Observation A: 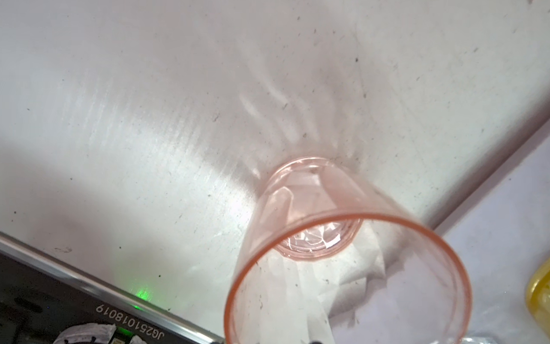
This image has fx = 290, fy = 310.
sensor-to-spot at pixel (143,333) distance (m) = 0.17
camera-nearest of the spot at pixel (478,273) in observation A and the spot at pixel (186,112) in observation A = spot at pixel (186,112) in observation A
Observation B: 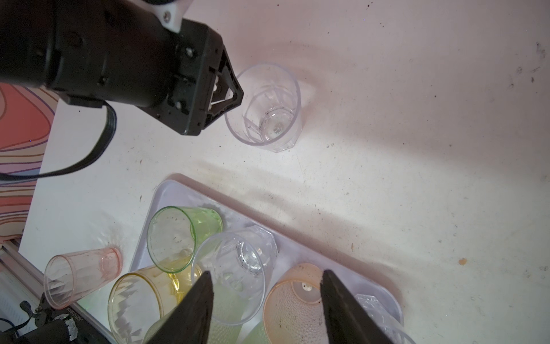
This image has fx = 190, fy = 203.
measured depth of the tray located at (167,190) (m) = 0.34
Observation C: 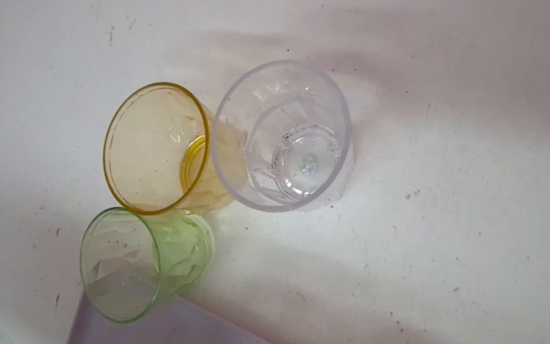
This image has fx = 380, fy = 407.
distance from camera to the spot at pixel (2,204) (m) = 0.40
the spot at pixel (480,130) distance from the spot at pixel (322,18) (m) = 0.15
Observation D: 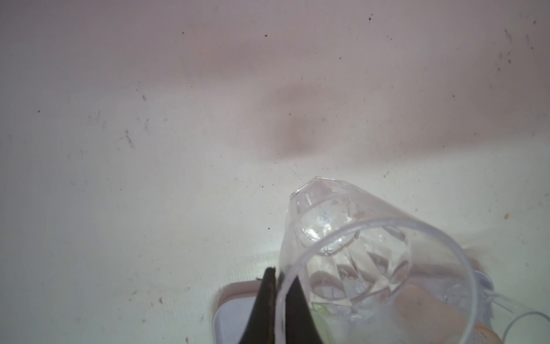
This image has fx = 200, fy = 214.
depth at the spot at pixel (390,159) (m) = 0.25
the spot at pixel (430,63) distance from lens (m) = 0.24
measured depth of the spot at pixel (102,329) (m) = 0.26
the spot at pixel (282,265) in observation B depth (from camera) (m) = 0.27
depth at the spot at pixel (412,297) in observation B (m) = 0.22
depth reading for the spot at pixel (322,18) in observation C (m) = 0.33
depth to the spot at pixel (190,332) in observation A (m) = 0.18
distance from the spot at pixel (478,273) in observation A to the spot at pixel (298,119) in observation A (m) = 0.14
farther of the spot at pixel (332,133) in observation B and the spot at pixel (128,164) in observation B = spot at pixel (128,164) in observation B
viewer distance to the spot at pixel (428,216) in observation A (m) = 0.16
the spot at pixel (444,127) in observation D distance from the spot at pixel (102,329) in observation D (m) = 0.51
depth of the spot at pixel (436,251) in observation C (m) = 0.27
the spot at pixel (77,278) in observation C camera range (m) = 0.35
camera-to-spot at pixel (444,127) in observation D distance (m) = 0.25
